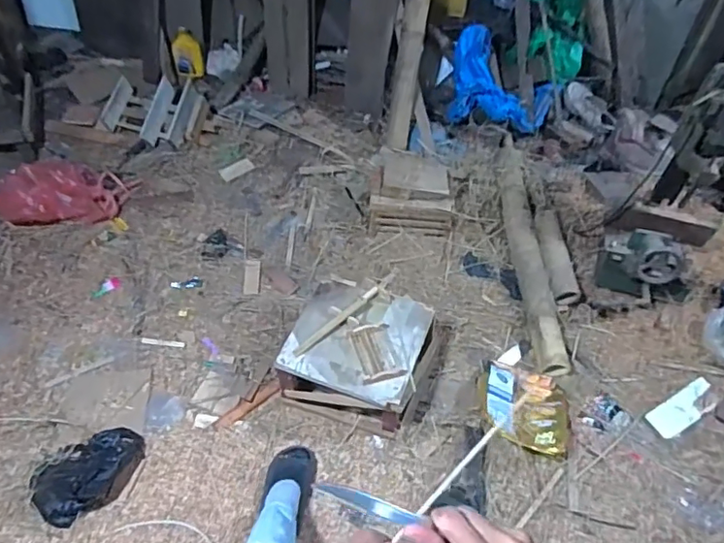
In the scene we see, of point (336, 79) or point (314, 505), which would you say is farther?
point (336, 79)

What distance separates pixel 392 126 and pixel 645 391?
3.793 feet

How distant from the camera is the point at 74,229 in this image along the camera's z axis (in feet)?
5.227

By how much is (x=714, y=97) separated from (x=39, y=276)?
5.669 feet

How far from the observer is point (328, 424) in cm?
131.4

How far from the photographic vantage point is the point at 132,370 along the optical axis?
134.2 cm

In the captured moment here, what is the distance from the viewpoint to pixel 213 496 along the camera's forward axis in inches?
46.50

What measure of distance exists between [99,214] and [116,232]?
0.081m

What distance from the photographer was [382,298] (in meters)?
1.355

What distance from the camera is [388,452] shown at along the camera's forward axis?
1.280m

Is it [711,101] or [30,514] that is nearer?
[30,514]

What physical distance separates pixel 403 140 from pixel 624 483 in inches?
49.13

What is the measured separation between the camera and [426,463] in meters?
1.262

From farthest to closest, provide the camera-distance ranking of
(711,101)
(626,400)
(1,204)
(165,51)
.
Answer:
(165,51), (1,204), (626,400), (711,101)

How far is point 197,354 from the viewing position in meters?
1.403

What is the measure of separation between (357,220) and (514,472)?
34.43 inches

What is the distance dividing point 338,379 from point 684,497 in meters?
0.840

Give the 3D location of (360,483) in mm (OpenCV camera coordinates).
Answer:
(-4, 484, 1227)

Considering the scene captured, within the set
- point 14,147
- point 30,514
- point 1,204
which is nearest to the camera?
point 30,514

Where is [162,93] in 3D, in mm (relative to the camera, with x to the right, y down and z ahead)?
(-704, -628, 1915)

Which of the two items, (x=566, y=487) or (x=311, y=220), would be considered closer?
(x=566, y=487)

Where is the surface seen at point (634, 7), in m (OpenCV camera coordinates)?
(0.951, -0.924, 1.947)

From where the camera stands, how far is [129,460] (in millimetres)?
1171
